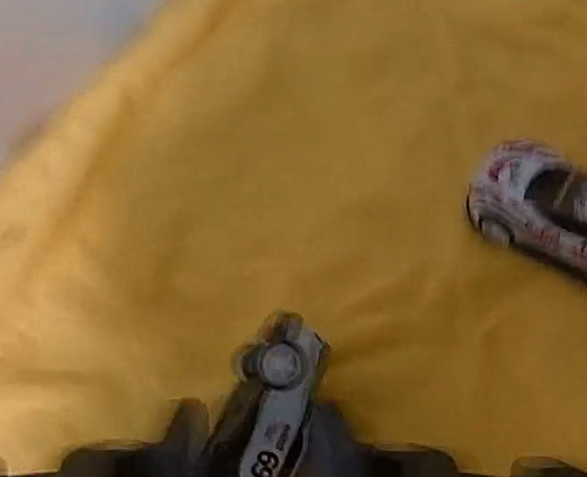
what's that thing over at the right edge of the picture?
it's a toy car with a white and red pattern.
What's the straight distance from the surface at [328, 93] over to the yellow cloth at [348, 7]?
I'd say 4.0 cm.
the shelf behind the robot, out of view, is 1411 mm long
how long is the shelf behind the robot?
1411 mm
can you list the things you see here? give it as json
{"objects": ["white and red toy car", "grey toy car with a number on it", "yellow cloth", "dark gripper fingers"]}
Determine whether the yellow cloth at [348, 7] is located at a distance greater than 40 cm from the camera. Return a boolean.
false
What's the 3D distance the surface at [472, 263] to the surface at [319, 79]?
It comes to 8.4 cm.
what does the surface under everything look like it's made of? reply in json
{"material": "fabric"}
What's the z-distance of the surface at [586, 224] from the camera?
Approximately 16.2 cm.
